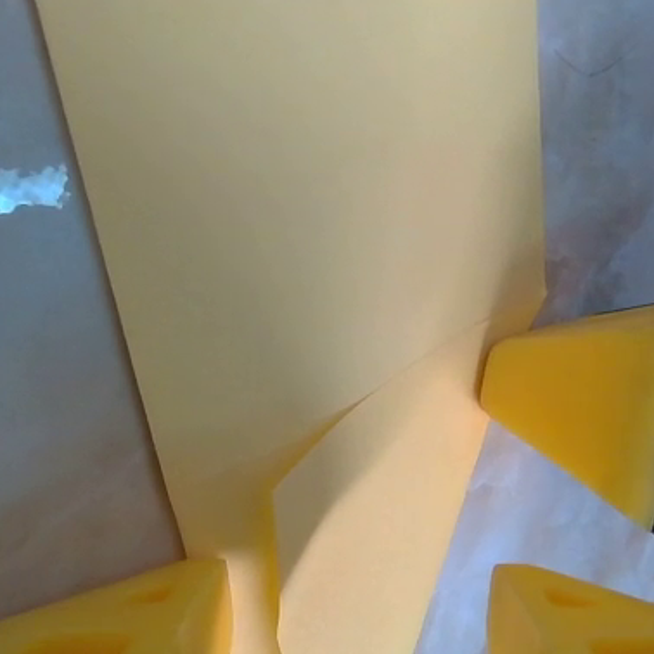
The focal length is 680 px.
At what distance from the camera does the paper sheet at pixel 303,101 appear? ~9.2 centimetres
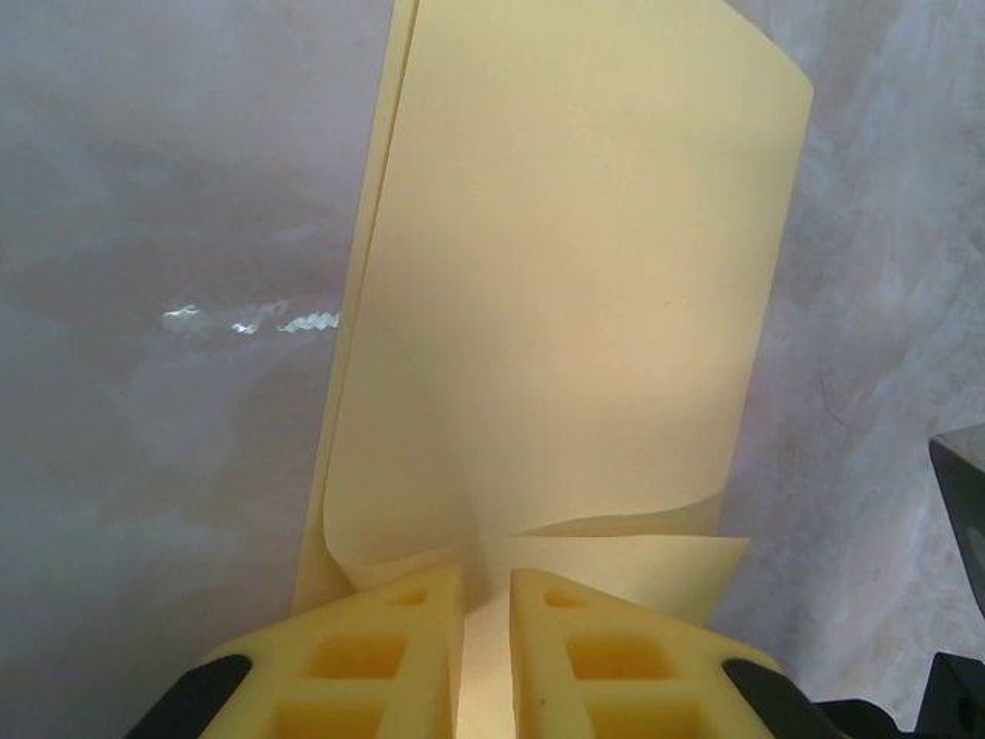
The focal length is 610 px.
At what distance from the camera does the paper sheet at pixel 542,384 appear? ~10.0 centimetres
